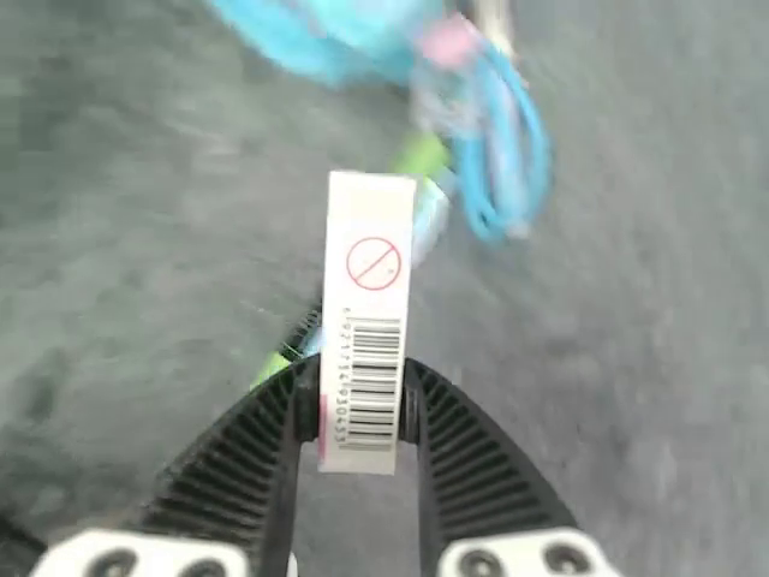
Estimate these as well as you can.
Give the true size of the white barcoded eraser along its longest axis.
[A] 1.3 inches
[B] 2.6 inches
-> B
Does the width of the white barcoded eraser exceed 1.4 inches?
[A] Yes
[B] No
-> B
